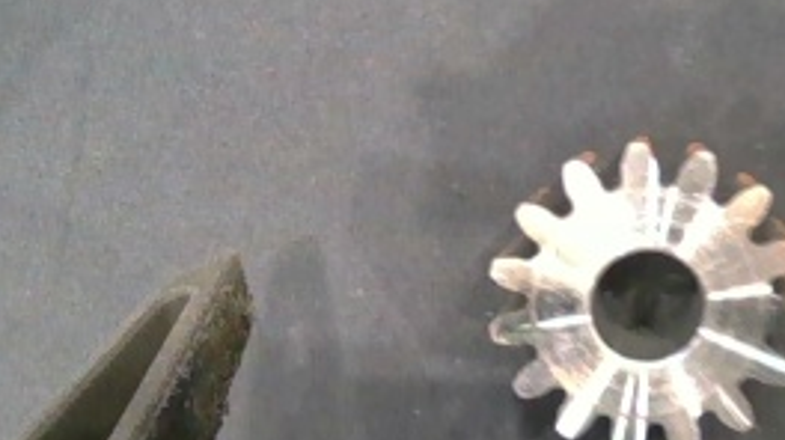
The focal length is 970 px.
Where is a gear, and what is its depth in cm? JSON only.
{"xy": [646, 316], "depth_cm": 14.5}
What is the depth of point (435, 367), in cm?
15.8
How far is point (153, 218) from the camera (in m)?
0.160
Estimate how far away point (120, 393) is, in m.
0.098
